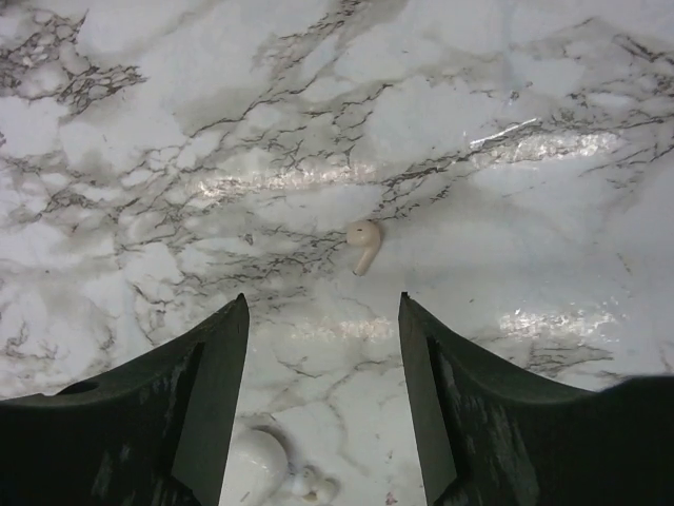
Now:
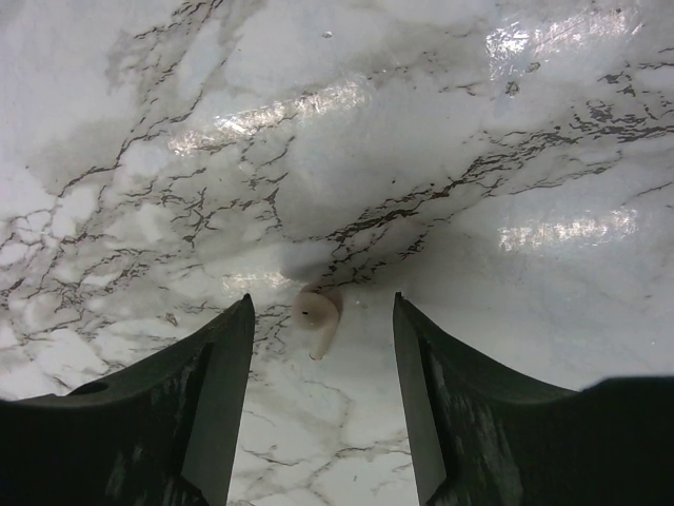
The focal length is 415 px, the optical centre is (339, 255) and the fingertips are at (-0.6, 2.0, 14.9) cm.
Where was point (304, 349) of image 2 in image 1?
[348, 270]
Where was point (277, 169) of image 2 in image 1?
[356, 132]
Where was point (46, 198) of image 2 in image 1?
[180, 137]
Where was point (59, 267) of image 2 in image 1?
[172, 190]
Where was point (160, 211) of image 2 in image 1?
[264, 154]
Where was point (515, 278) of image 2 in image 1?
[508, 223]
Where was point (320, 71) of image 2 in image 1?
[397, 72]
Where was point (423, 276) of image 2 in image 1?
[445, 217]
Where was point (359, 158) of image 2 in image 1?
[413, 130]
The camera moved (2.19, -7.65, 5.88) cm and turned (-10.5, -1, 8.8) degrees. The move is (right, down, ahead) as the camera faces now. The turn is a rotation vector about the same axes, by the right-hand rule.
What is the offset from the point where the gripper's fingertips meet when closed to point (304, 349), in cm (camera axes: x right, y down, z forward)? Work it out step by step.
Match in image 1: (348, 270)
Lens distortion: small
Corrected for the turn = (348, 270) rotated by (10.5, 1, -8.8) degrees = (352, 192)
Disparity in y = 192 - 349 = -157 px
Pixels from centre = 192 - 255 = -63 px
Depth = (focal length · move down - pixels from centre · move ahead) / disparity = (415 · (-7.65) - (-63) · 5.88) / (-157) = (-3174.75 - (-370.44)) / (-157) = -2804.31 / (-157) = 17.9 cm
Right of the camera = (x - centre x) · depth / focal length = (304 - 339) · 17.9 / 415 = -1.5 cm
Down from the camera = (y - centre y) · depth / focal length = (349 - 255) · 17.9 / 415 = 4.1 cm
Offset = (right, down, depth) - fingertips = (-1.5, 4.1, 17.9) - (-0.6, 2.0, 14.9) = (-0.9, 2.1, 3.0) cm
Would closing now pinch that exact spot? no
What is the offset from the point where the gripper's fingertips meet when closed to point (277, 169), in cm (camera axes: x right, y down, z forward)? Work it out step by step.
Match in image 1: (356, 132)
Lens distortion: small
Corrected for the turn = (356, 132) rotated by (10.5, 1, -8.8) degrees = (338, 42)
Disparity in y = 42 - 169 = -127 px
Pixels from centre = 42 - 255 = -213 px
Depth = (focal length · move down - pixels from centre · move ahead) / disparity = (415 · (-7.65) - (-213) · 5.88) / (-127) = (-3174.75 - (-1252.44)) / (-127) = -1922.31 / (-127) = 15.1 cm
Right of the camera = (x - centre x) · depth / focal length = (277 - 339) · 15.1 / 415 = -2.3 cm
Down from the camera = (y - centre y) · depth / focal length = (169 - 255) · 15.1 / 415 = -3.1 cm
Offset = (right, down, depth) - fingertips = (-2.3, -3.1, 15.1) - (-0.6, 2.0, 14.9) = (-1.7, -5.1, 0.2) cm
Would closing now pinch that exact spot? no
